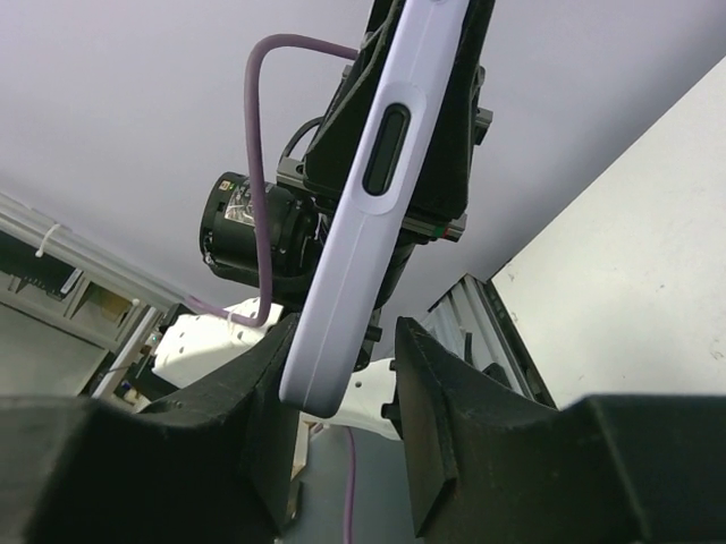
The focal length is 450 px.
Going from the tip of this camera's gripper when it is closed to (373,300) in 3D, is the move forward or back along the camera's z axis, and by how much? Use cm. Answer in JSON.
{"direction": "back", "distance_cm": 6.3}

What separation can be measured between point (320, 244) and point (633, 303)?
0.332 metres

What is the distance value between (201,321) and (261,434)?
1.184 feet

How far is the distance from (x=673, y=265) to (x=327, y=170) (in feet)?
1.304

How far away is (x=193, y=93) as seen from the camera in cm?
52.5

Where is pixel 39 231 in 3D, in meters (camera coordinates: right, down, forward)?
(-0.433, -0.052, 0.594)

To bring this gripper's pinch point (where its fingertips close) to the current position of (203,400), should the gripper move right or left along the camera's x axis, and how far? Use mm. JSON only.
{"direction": "left", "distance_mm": 24}

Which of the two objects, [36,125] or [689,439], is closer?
[689,439]

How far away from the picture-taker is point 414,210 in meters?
0.169

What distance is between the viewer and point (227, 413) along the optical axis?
0.226 ft

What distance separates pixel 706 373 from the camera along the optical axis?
343 millimetres

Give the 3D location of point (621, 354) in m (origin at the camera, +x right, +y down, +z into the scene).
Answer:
(0.242, 0.078, 0.412)

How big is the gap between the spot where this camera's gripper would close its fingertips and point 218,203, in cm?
13.6

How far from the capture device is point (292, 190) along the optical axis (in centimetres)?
18.4

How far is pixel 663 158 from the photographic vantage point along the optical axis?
49.4cm

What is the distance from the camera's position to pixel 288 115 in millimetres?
554

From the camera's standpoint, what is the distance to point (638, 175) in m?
0.511

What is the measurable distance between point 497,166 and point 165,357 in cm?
47.2

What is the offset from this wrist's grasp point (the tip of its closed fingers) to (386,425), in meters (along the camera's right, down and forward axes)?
(0.026, 0.123, 0.257)

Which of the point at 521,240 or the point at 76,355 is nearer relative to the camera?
the point at 521,240

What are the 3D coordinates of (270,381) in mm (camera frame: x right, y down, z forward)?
(-18, 23, 91)

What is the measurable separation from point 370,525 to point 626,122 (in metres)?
0.621

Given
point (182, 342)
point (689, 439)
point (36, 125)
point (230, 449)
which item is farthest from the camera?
point (36, 125)

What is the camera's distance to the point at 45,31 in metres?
0.489

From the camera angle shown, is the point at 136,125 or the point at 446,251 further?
the point at 446,251

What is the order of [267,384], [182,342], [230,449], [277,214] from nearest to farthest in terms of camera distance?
[230,449]
[267,384]
[277,214]
[182,342]

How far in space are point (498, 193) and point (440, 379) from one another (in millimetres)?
580
